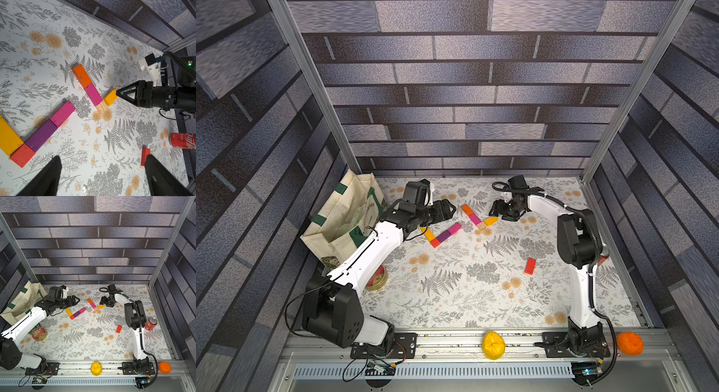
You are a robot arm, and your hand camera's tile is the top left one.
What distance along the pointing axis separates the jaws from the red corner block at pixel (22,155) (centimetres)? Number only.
7.8
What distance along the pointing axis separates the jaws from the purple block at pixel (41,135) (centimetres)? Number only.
11.2
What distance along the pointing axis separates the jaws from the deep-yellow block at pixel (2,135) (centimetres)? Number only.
8.6
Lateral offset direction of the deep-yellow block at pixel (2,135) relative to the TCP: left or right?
left
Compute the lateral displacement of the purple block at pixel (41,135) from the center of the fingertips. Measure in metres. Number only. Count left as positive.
+0.128
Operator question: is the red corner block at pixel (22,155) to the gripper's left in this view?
Yep
